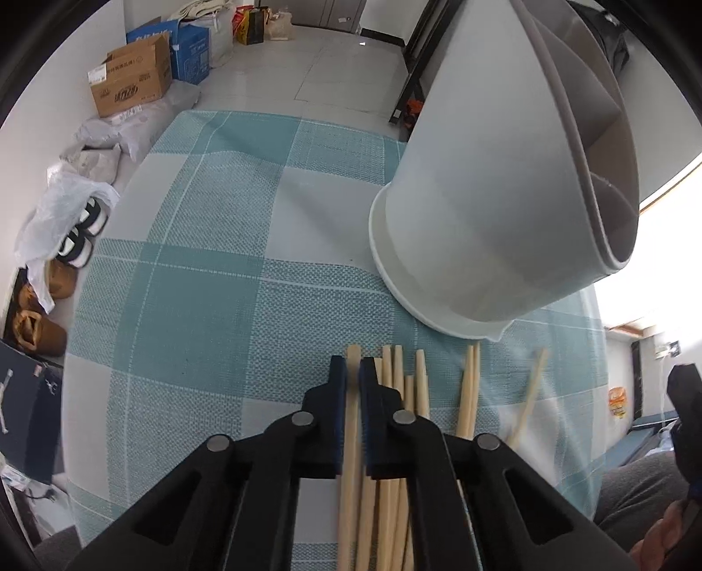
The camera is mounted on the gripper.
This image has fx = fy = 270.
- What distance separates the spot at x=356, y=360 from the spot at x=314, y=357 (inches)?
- 0.8 inches
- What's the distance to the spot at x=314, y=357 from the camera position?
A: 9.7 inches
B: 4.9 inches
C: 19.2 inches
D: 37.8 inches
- B
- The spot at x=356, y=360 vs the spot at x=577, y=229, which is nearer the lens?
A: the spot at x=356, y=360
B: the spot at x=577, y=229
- B
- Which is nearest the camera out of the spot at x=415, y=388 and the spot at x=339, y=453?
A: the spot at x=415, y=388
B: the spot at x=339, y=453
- B
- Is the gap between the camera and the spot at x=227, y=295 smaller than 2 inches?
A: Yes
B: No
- B
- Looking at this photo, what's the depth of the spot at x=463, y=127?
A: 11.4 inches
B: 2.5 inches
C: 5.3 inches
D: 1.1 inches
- B
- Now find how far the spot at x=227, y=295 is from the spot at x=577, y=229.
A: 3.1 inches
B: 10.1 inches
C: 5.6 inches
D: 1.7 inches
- C
